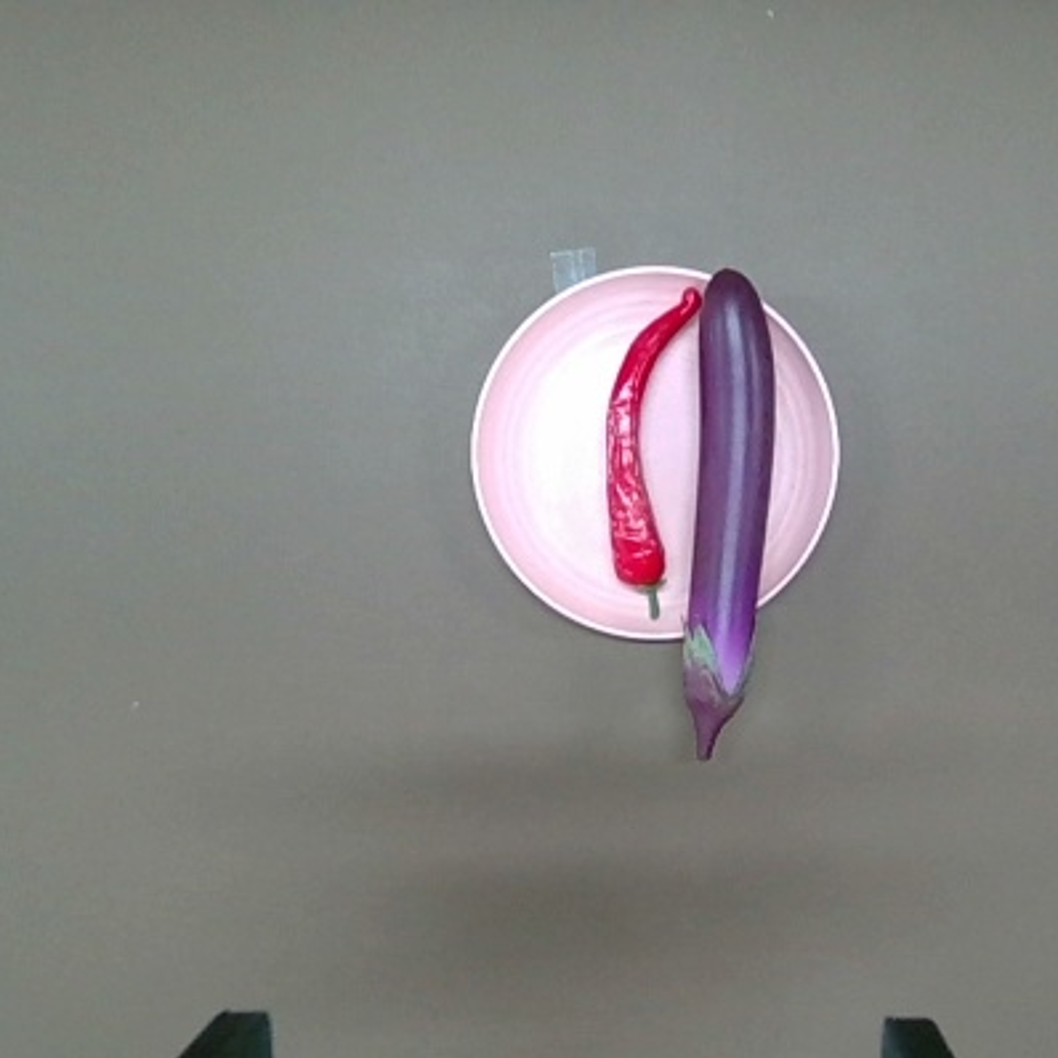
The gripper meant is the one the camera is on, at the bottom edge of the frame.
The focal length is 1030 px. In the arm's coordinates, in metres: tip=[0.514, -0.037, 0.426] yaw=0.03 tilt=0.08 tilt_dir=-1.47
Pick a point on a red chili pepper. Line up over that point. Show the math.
Red chili pepper: at (634, 538)
Where the gripper would land: (624, 636)
Offset right in the image ≈ 0.007 m
Offset up in the image ≈ 0.057 m
Image right, in the arm's axes = (cos(yaw), sin(yaw)) = (cos(0.03), sin(0.03)) = (1.000, 0.030)
Image up, in the arm's axes = (-sin(yaw), cos(yaw)) = (-0.030, 1.000)
Move = offset right · image right + offset up · image up = 0.007 · (1.000, 0.030) + 0.057 · (-0.030, 1.000) = (0.005, 0.057) m
Target = tip + move = (0.514, -0.037) + (0.005, 0.057) = (0.519, 0.020) m
Length of the move = √(0.005² + 0.057²) = 0.057 m
Lined up before the move (within 0.02 m)? 0.057 ≥ 0.02, so no
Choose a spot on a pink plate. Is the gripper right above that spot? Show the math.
Pink plate: at (540, 418)
Where the gripper would land: (624, 636)
Offset right in the image ≈ -0.042 m
Offset up in the image ≈ 0.122 m
Image right, in the arm's axes = (cos(yaw), sin(yaw)) = (cos(0.03), sin(0.03)) = (1.000, 0.030)
Image up, in the arm's axes = (-sin(yaw), cos(yaw)) = (-0.030, 1.000)
Move = offset right · image right + offset up · image up = -0.042 · (1.000, 0.030) + 0.122 · (-0.030, 1.000) = (-0.046, 0.121) m
Target = tip + move = (0.514, -0.037) + (-0.046, 0.121) = (0.468, 0.084) m
Length of the move = √((-0.046)² + 0.121²) = 0.129 m
Lined up (within 0.02 m)? 0.129 ≥ 0.02, so no
